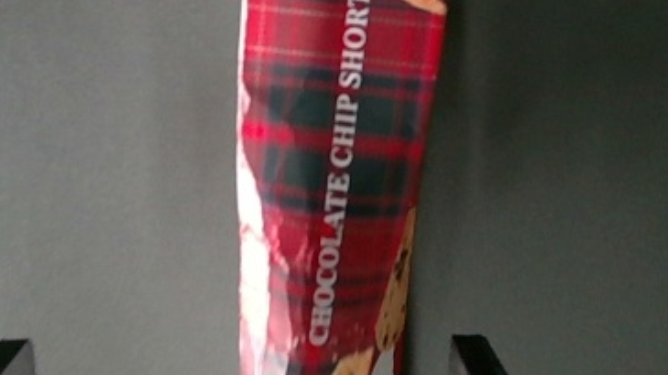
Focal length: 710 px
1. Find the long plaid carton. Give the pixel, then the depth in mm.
348,160, 156 millimeters
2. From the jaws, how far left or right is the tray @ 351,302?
I don't see any tray in this image.
